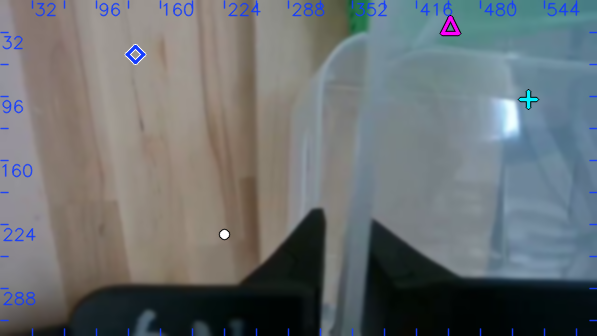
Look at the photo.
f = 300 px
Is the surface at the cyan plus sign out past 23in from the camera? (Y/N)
N
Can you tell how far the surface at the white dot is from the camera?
9.9in
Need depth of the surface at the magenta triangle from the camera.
9.7in
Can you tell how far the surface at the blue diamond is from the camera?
8.5in
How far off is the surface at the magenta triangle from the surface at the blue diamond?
9.6in
